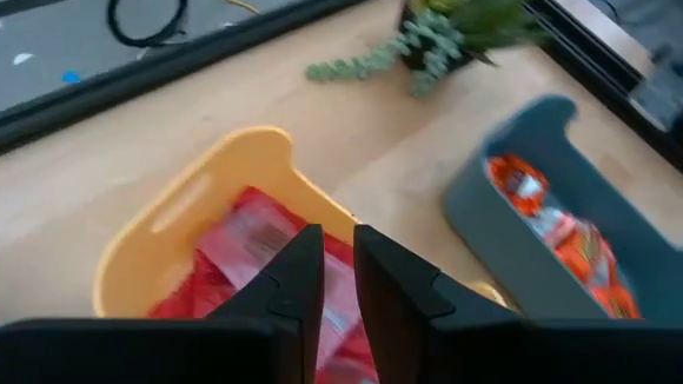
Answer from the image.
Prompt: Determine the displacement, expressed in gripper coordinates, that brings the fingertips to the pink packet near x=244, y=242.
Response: 5.5 centimeters to the left; 7.4 centimeters down; 13.0 centimeters forward

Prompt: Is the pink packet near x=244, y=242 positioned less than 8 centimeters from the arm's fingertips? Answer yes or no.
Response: no

